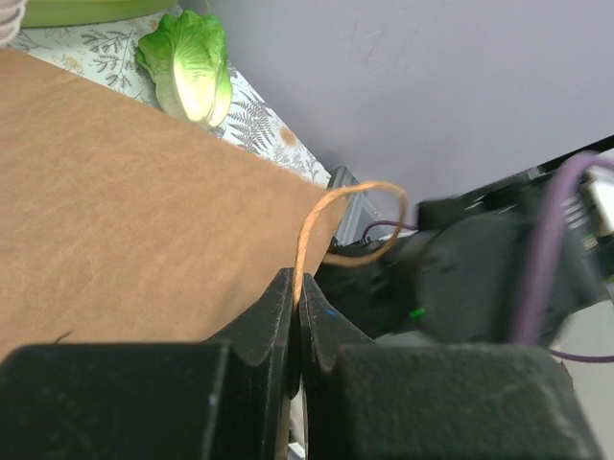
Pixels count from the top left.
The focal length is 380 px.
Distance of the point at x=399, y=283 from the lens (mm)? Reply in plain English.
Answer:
Depth: 175 millimeters.
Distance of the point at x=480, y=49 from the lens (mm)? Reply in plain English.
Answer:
Depth: 579 millimeters.
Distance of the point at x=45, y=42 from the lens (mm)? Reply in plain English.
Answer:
Depth: 431 millimeters.
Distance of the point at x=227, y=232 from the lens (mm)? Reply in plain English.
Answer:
Depth: 207 millimeters.
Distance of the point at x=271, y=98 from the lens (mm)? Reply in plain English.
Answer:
Depth: 739 millimeters.
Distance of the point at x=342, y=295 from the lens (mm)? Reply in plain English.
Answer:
Depth: 203 millimeters.
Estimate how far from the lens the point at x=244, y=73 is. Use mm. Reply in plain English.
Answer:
Roughly 718 millimeters from the viewpoint.
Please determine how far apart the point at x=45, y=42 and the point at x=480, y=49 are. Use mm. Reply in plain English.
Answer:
Around 598 millimeters.
